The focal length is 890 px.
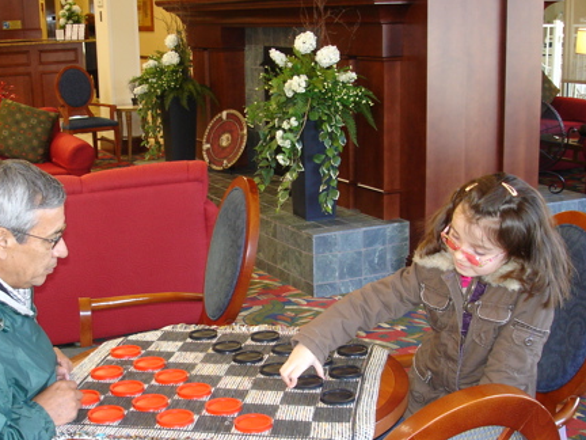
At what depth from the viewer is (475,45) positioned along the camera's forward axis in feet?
17.3

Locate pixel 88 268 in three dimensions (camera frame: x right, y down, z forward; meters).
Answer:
(-0.97, 0.23, 4.19)

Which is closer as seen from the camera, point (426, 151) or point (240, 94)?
point (426, 151)

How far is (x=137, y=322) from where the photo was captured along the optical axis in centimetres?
432

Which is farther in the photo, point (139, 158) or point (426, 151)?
point (139, 158)

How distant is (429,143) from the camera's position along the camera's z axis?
17.1ft

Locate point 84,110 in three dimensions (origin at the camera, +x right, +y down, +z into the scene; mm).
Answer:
(-2371, -1245, 10099)

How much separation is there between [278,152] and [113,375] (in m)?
3.64

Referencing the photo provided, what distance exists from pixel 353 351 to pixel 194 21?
5.88m

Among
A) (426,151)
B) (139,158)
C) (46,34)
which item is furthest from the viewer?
(46,34)

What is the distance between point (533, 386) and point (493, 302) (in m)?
0.22

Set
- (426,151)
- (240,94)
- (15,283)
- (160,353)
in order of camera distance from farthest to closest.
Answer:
1. (240,94)
2. (426,151)
3. (160,353)
4. (15,283)

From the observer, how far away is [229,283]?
9.13 feet

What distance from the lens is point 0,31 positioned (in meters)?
14.3

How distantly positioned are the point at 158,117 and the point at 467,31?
338 centimetres

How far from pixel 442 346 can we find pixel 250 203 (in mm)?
800

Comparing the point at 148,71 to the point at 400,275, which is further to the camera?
the point at 148,71

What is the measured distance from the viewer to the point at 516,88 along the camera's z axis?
17.9ft

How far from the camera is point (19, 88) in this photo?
13.1 metres

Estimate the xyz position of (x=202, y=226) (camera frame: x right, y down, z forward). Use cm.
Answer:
(-45, 3, 441)

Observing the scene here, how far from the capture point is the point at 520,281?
84.4 inches

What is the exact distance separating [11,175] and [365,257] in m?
3.60

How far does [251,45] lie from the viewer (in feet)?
23.8
